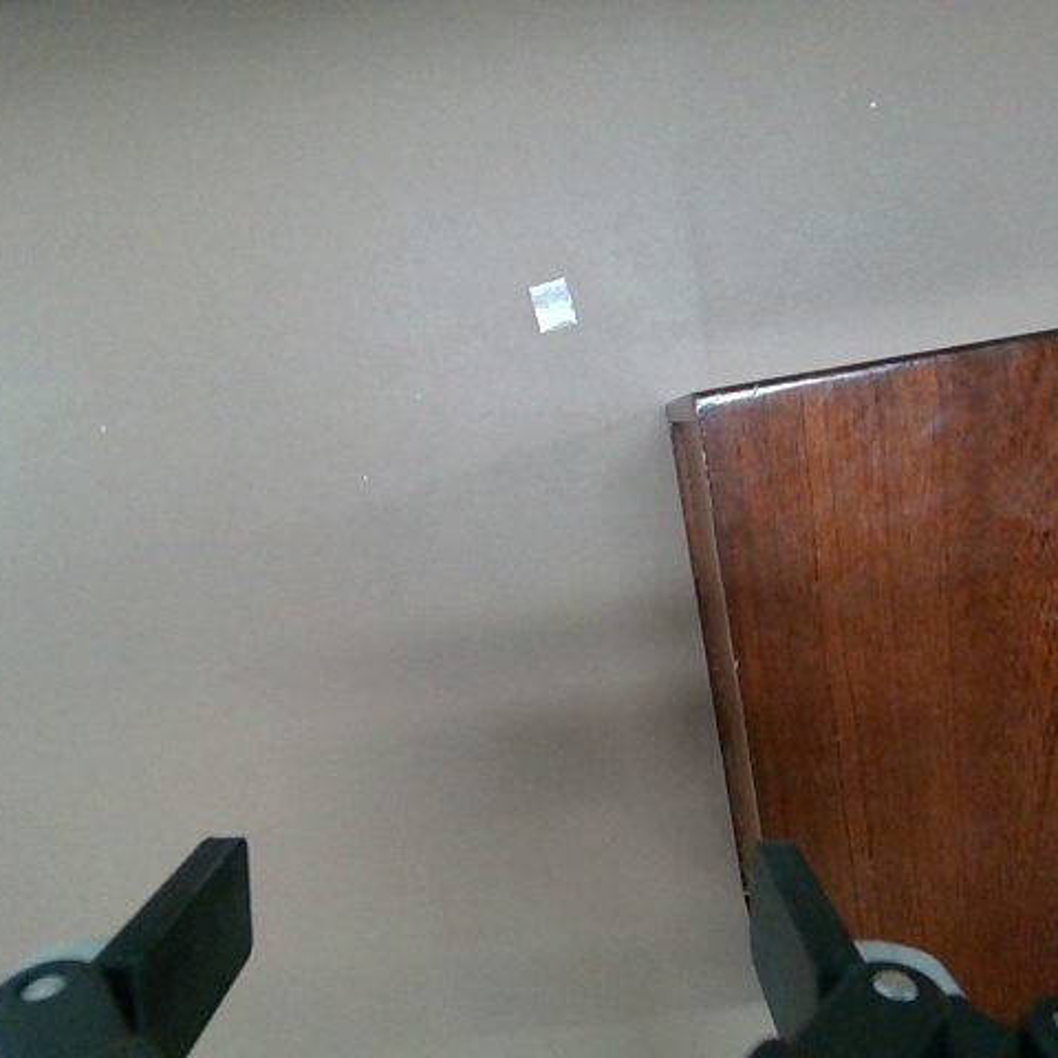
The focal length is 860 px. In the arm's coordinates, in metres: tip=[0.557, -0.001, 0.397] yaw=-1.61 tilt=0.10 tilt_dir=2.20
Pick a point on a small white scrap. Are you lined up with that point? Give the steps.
Small white scrap: at (552, 298)
Where the gripper would land: (588, 542)
Gap right in the picture ≈ -0.021 m
Gap up in the picture ≈ 0.155 m
Picture right, in the arm's axes = (cos(yaw), sin(yaw)) = (cos(-1.61), sin(-1.61)) = (-0.039, -0.999)
Picture up, in the arm's axes = (-sin(yaw), cos(yaw)) = (0.999, -0.039)
Move = gap right × picture right + gap up × picture up = -0.021 × (-0.039, -0.999) + 0.155 × (0.999, -0.039) = (0.156, 0.015) m
New position = tip + move = (0.557, -0.001) + (0.156, 0.015) = (0.713, 0.014) m
Distance to move = √(0.156² + 0.015²) = 0.157 m
Lined up (within 0.02 m)? 0.157 ≥ 0.02, so no
